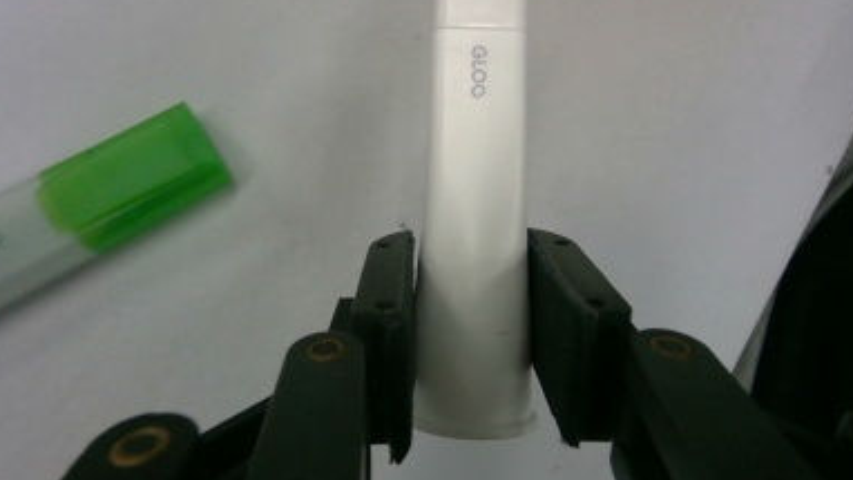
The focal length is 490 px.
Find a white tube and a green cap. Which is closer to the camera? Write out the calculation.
White tube: pixel (472, 387), depth ~ 8.1 cm
Green cap: pixel (148, 173), depth ~ 12.3 cm
Compare the depths: 8.1 < 12.3
Closer to the camera: white tube
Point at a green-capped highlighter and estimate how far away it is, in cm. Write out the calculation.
Location: (43, 228)
Edges: (48, 168), (95, 256)
Size in the image = sqrt((95 - 48)**2 + (256 - 168)**2) = 100 px
Physical size ~ 2.5 cm
Depth = focal length * physical size / size in the image = 490 * 2.5 / 100 = 12.2 cm
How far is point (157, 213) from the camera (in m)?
0.127
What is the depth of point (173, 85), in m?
0.139
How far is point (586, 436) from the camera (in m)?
0.066
